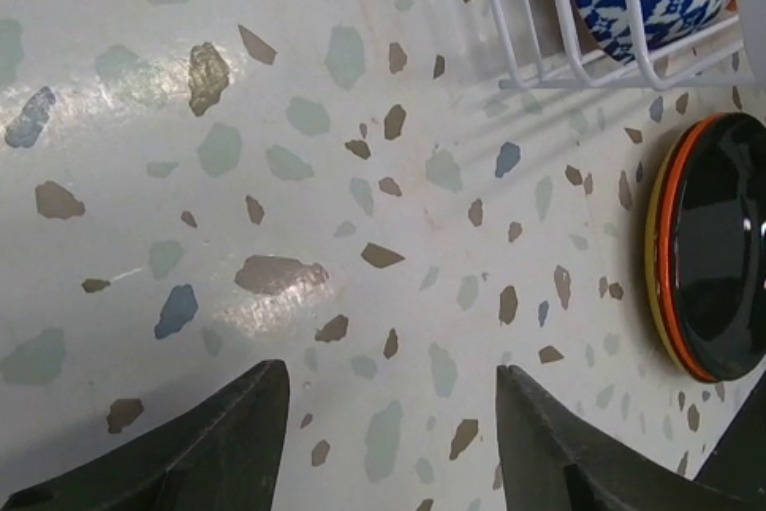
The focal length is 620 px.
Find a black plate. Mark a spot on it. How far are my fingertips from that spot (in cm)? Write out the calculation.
Where the fingertips would meet: at (390, 376), depth ≈ 14.8 cm
Black plate: at (733, 238), depth ≈ 38.0 cm
Ahead = object depth - fingertip depth = 38.0 - 14.8 = 23.2 cm
Right of the fingertips ≈ 19.9 cm
Down from the fingertips ≈ -4.7 cm
Distance = √(ahead² + right² + down²) = √(23.2² + 19.9² + (-4.7)²) = 30.9 cm
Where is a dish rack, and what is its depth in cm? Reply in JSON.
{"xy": [543, 62], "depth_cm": 27.1}
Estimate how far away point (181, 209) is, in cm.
16.8
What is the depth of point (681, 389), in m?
0.37
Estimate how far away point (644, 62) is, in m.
0.18
